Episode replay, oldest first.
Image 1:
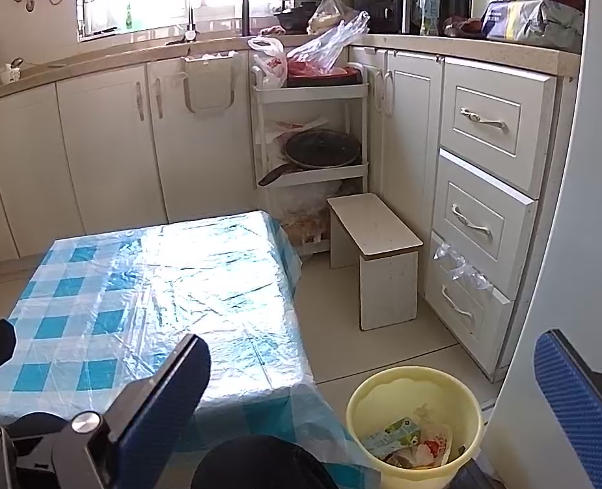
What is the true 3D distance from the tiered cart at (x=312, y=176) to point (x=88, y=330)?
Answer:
Around 92.9 cm, point to point.
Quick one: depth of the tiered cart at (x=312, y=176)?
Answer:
Around 131.5 cm.
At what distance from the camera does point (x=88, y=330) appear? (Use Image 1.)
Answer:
Roughly 53.9 cm.
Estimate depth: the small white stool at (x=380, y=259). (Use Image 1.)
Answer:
Close to 103.0 cm.
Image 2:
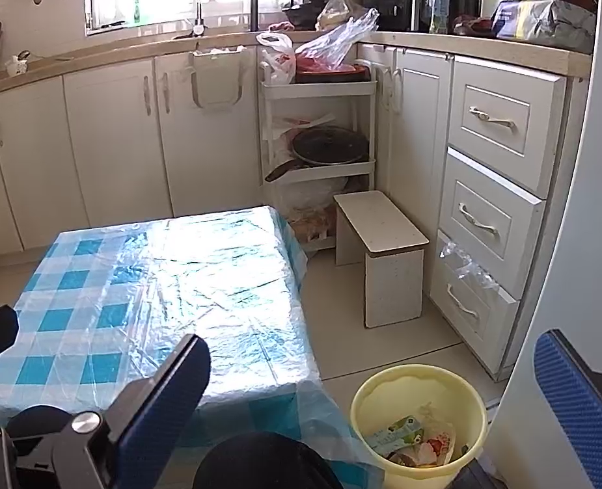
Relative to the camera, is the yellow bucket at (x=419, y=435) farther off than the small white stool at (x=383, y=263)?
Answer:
no
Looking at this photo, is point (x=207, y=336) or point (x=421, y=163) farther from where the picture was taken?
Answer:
Probably point (x=421, y=163).
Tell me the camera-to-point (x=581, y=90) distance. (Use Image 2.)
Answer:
Roughly 49.7 cm from the viewpoint.
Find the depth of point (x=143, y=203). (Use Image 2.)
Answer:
It's 148.6 cm away.
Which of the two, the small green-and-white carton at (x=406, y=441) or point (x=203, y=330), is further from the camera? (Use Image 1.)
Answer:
It would be the small green-and-white carton at (x=406, y=441).
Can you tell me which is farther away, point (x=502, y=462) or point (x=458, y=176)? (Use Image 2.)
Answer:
Point (x=458, y=176), by depth.
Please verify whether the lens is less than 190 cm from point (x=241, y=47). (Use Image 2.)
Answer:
yes
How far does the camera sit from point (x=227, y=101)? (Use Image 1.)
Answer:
The depth is 127.4 cm.
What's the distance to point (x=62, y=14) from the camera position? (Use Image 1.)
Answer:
I'd estimate 146.6 cm.
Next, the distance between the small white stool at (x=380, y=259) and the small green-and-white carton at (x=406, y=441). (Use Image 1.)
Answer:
Around 49.4 cm.
